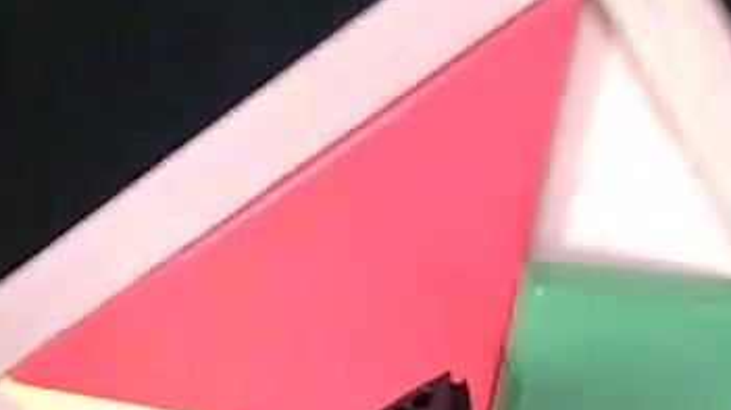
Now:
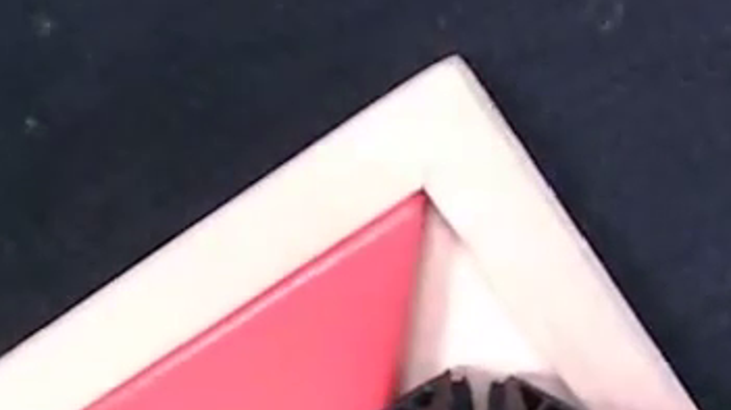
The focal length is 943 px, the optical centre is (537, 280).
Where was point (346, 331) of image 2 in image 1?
[488, 146]
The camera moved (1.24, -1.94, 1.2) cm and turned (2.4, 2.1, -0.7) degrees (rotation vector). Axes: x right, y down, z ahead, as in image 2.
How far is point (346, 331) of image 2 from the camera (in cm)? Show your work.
Same point in image 1: (488, 146)
Lens distortion: small
Corrected for the turn = (488, 146) rotated by (-2.4, -2.1, 0.7) degrees = (455, 185)
Shift in y = 185 - 331 = -146 px
Pixels from centre = 185 - 280 = -95 px
Depth = (focal length × move down - pixels from centre × move ahead) / shift = (943 × (-1.94) - (-95) × 1.2) / (-146) = (-1829.42 - (-114)) / (-146) = -1715.42 / (-146) = 11.7 cm
